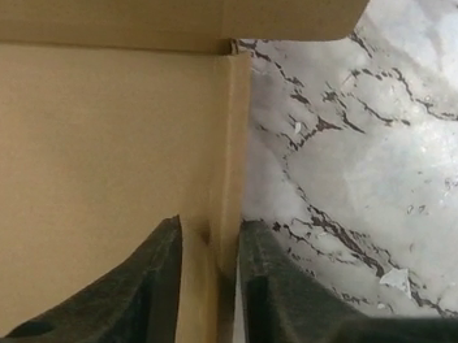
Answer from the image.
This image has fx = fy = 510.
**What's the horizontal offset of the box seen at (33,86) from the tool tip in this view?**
That's 2.1 inches left.

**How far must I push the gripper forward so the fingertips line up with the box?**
About 1.4 inches along the axis.

